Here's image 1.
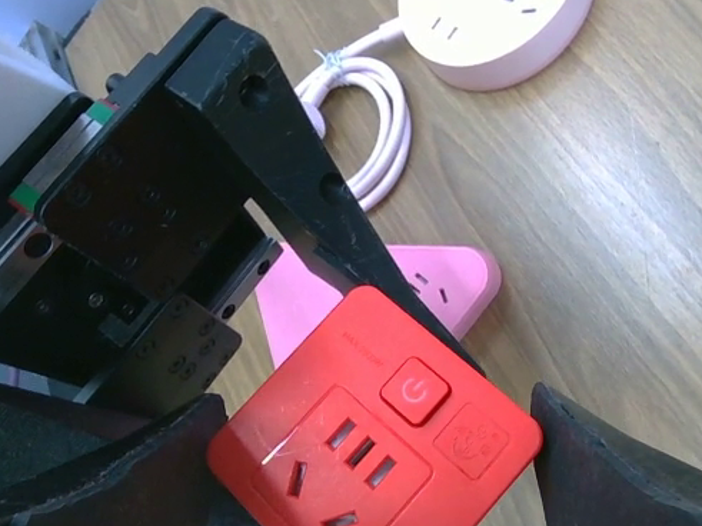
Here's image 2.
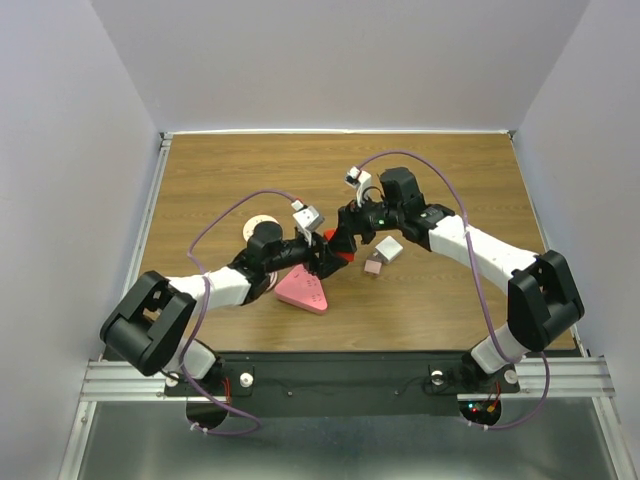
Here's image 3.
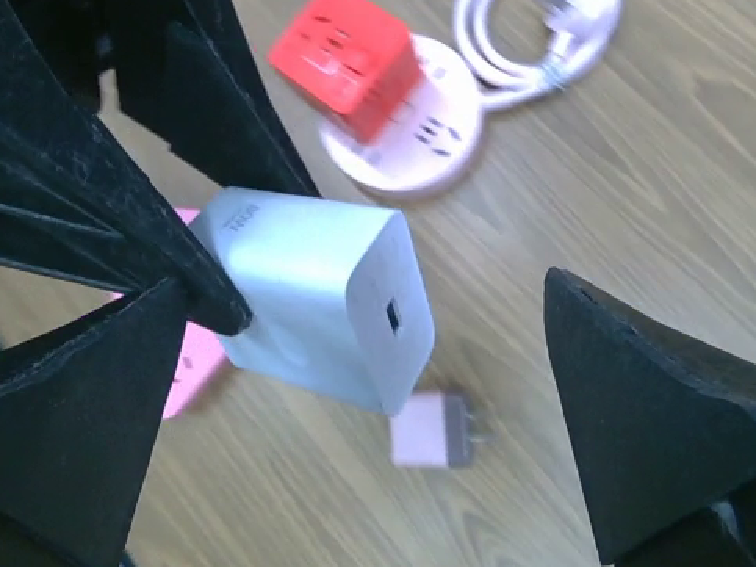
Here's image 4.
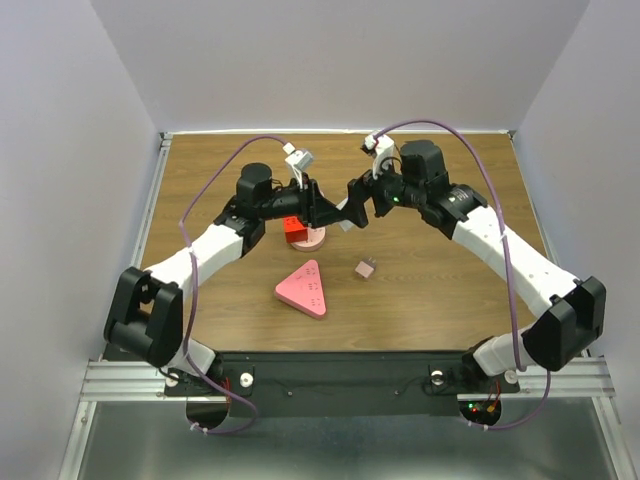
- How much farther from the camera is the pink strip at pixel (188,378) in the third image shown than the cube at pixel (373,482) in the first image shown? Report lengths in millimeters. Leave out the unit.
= 243
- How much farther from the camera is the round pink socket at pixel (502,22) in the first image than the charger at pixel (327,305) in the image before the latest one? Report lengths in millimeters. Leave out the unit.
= 129
